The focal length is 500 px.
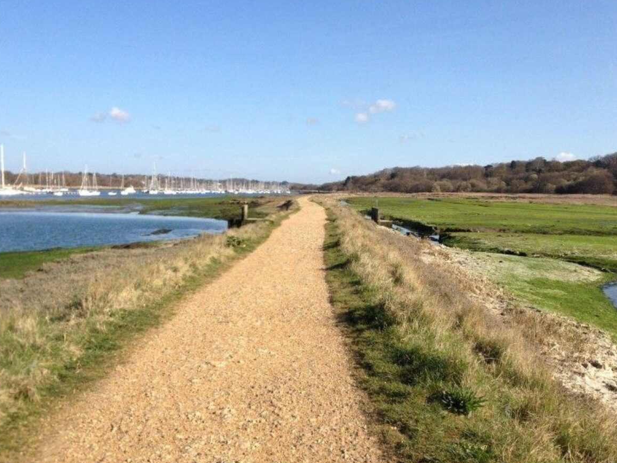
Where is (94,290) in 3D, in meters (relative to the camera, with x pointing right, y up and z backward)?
(-4.70, -1.30, -10.99)

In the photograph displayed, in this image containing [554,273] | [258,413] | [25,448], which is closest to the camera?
[25,448]

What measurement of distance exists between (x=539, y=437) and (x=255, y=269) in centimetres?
1239

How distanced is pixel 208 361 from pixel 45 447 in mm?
2971

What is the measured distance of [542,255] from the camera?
98.5 feet

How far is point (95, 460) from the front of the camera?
5.06m

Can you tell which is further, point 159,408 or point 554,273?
point 554,273

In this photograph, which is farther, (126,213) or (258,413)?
(126,213)

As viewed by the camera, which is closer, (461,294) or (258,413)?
(258,413)

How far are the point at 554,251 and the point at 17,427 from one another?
31.6m

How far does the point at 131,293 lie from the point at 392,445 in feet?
24.9

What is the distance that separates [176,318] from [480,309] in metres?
7.59

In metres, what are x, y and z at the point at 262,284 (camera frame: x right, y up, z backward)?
(-1.33, -1.54, -14.51)

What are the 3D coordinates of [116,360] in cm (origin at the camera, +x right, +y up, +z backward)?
(-303, -204, -789)

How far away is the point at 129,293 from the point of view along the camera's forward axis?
11181 millimetres

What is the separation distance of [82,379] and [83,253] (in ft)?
82.1

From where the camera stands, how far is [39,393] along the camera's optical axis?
6.40 meters

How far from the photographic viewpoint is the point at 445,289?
15.2m

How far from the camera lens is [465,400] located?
247 inches

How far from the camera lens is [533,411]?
20.7 feet

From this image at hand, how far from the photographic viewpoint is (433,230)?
4450 cm

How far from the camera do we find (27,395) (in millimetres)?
6207

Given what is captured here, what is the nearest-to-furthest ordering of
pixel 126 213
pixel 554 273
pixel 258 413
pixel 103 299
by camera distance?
pixel 258 413, pixel 103 299, pixel 554 273, pixel 126 213
